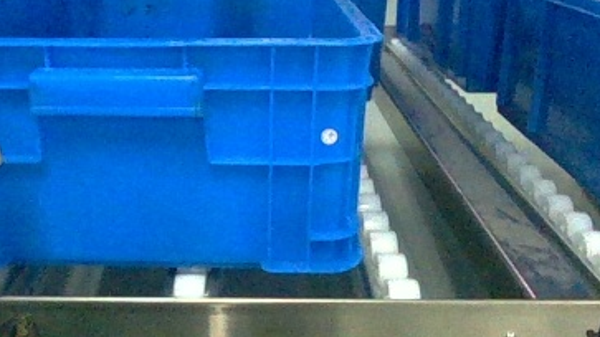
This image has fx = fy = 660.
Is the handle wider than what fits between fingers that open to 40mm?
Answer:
nope
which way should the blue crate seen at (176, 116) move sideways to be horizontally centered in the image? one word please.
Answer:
right
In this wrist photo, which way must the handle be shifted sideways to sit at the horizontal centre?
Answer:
right
